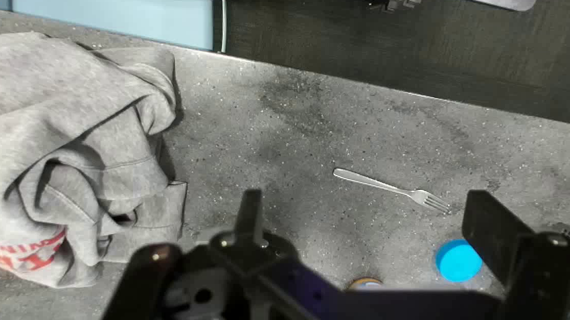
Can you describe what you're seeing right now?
I see a speckled grey surface with crumpled grey fabric, a metal fork and a round blue object on it, with dark gripper parts at the bottom of my view.
does the camera sit more than 31 cm from pixel 257,200
no
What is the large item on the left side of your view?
It is a crumpled piece of grey fabric with some red printing on it.
Where along the depth axis is the fork at 390,187, counting from the camera? (Unit: cm) Just the number.
58.2
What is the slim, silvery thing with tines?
A fork
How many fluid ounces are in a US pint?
16 fluid ounces
hey which is further back, pixel 167,157 or pixel 250,49
pixel 250,49
